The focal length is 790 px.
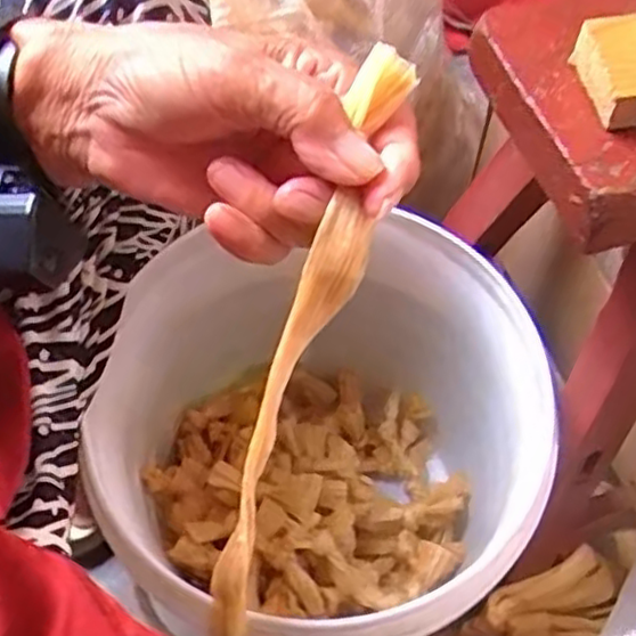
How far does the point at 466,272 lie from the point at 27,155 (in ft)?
0.902

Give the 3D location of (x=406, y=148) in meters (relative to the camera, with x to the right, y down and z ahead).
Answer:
(0.030, -0.057, 0.265)

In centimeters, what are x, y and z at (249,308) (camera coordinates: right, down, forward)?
(-4.8, -0.7, 55.1)

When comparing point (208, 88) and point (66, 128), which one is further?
point (66, 128)

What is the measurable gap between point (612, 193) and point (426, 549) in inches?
13.53

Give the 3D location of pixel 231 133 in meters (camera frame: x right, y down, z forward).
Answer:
(-0.028, -0.060, 0.260)

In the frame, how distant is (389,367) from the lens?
61.5 centimetres

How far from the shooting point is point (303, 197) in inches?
10.40

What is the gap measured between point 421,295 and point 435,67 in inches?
7.72

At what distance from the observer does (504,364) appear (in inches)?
19.06

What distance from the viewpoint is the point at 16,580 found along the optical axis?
280 mm

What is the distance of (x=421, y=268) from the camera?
0.516 meters

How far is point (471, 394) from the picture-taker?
1.774 feet

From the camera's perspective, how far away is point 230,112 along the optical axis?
25.4 cm

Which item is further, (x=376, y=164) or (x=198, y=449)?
(x=198, y=449)

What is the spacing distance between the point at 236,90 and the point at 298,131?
0.075 ft

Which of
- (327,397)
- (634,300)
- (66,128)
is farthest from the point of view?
(327,397)

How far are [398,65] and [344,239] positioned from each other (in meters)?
0.058

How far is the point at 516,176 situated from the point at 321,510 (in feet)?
0.865

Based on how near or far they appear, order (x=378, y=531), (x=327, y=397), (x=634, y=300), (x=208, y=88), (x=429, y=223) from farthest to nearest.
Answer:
(x=327, y=397), (x=378, y=531), (x=429, y=223), (x=634, y=300), (x=208, y=88)

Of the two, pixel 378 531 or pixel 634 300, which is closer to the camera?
pixel 634 300

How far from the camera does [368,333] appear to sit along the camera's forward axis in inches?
23.68

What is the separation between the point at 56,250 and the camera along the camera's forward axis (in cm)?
29.6
